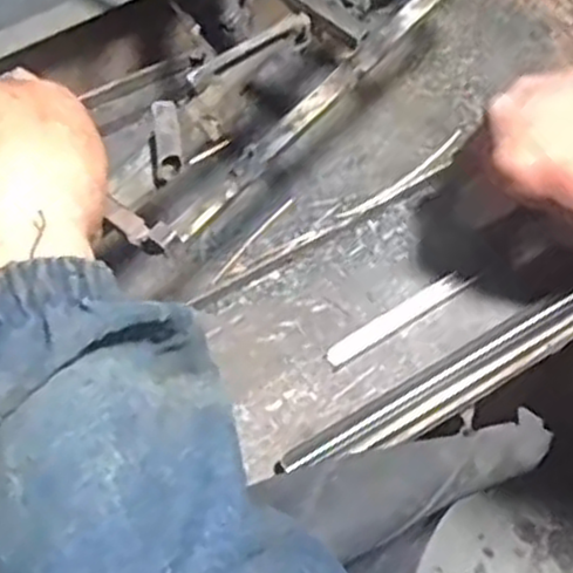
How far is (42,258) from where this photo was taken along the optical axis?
0.837 feet

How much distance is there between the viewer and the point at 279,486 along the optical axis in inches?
14.49

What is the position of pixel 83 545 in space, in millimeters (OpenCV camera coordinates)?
(-50, 64, 225)

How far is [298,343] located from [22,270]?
0.768 ft

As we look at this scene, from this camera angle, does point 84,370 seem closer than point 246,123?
Yes

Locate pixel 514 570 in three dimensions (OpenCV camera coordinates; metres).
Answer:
(0.205, 0.252, 0.780)

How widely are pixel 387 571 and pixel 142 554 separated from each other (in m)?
0.299

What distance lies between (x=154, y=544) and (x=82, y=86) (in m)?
0.391

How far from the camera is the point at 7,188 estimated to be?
26.4 centimetres

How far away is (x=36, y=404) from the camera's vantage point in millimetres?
235

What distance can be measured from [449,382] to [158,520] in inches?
9.32

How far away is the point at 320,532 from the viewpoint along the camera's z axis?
1.097ft

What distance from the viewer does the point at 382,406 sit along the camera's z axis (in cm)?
44.1

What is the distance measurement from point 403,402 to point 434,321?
52mm

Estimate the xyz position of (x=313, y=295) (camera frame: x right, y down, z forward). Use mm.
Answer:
(15, 5, 473)

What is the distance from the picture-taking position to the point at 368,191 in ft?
1.629

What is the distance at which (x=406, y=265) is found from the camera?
18.86 inches

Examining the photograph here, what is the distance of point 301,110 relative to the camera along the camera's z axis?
370 millimetres
